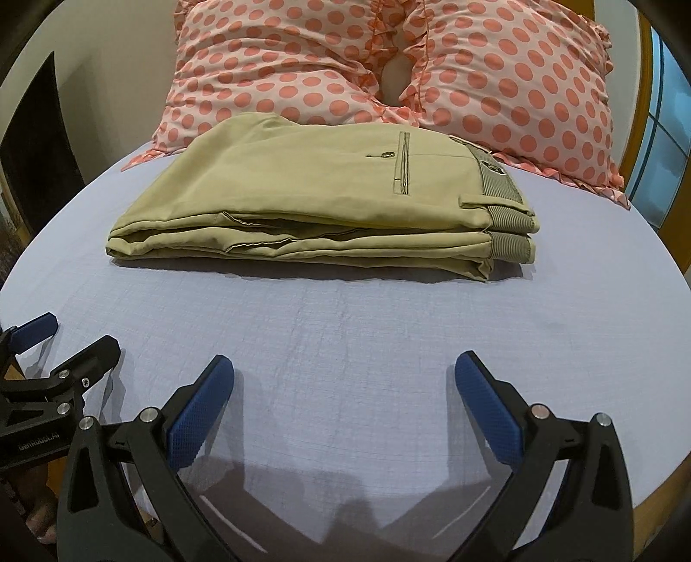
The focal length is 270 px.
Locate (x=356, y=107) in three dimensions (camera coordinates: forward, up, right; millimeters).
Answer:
(336, 259, 18)

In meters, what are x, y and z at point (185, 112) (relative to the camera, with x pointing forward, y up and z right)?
(0.331, 0.293, -0.277)

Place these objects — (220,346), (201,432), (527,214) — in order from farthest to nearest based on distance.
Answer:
(527,214), (220,346), (201,432)

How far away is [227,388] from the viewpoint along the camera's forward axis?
10.1cm

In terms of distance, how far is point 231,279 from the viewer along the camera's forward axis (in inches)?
6.13

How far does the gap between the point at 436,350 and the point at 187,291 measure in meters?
0.151

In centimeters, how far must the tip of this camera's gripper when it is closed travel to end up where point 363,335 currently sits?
1.3

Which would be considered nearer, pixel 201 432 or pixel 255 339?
pixel 201 432

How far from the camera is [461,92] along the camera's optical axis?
27.4 centimetres

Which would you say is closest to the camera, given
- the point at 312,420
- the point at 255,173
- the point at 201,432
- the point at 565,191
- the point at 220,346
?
the point at 201,432

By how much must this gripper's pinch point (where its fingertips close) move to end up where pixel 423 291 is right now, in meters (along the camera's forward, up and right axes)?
(0.018, 0.031, 0.044)

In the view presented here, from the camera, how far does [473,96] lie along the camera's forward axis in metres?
0.267

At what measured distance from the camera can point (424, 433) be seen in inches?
3.76

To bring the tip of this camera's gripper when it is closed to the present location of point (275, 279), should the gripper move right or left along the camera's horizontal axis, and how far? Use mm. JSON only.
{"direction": "left", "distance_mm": 42}

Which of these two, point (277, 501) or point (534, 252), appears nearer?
point (277, 501)

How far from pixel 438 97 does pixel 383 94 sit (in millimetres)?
192

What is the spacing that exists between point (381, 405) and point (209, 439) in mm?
79

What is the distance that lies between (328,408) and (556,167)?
1.443 ft

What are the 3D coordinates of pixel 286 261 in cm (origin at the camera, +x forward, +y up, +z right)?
(16.4, 1.3, -3.7)

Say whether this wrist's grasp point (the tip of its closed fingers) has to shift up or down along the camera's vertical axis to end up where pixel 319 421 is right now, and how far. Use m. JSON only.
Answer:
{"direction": "down", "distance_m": 0.023}

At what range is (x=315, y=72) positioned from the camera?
33.7cm

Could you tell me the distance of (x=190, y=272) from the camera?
160 millimetres

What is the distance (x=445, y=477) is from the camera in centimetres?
8.1

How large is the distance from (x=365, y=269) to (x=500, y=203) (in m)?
0.102

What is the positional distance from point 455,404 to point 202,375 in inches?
4.22

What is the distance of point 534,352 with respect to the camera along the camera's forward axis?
11.6 cm
